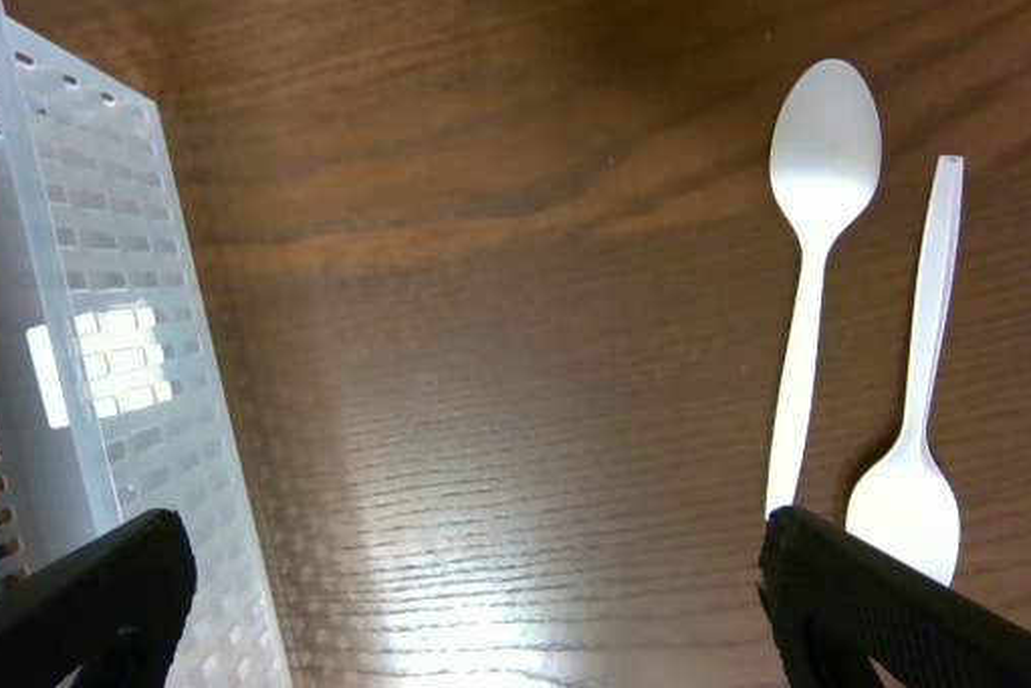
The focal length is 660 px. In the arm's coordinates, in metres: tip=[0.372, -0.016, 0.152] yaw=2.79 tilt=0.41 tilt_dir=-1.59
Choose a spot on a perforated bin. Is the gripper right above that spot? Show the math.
Perforated bin: pixel (29, 412)
Where the gripper would land: (525, 396)
Offset right in the picture ≈ -0.218 m
Offset up in the picture ≈ -0.014 m
Picture right, in the arm's axes = (cos(yaw), sin(yaw)) = (cos(2.79), sin(2.79)) = (-0.939, 0.344)
Picture up, in the arm's axes = (-sin(yaw), cos(yaw)) = (-0.344, -0.939)
Move = offset right × picture right + offset up × picture up = -0.218 × (-0.939, 0.344) + (-0.014) × (-0.344, -0.939) = (0.210, -0.062) m
Goal = tip + move = (0.372, -0.016) + (0.210, -0.062) = (0.582, -0.078) m
Length of the move = √(0.210² + (-0.062)²) = 0.219 m
Lined up (within 0.02 m)? 0.219 ≥ 0.02, so no
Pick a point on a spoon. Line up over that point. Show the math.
Spoon: pixel (826, 144)
Where the gripper would land: (525, 396)
Offset right in the picture ≈ 0.106 m
Offset up in the picture ≈ 0.094 m
Picture right, in the arm's axes = (cos(yaw), sin(yaw)) = (cos(2.79), sin(2.79)) = (-0.939, 0.344)
Picture up, in the arm's axes = (-sin(yaw), cos(yaw)) = (-0.344, -0.939)
Move = offset right × picture right + offset up × picture up = 0.106 × (-0.939, 0.344) + 0.094 × (-0.344, -0.939) = (-0.132, -0.052) m
Goal = tip + move = (0.372, -0.016) + (-0.132, -0.052) = (0.240, -0.068) m
Length of the move = √((-0.132)² + (-0.052)²) = 0.142 m
Lined up already (within 0.02 m)? 0.142 ≥ 0.02, so no
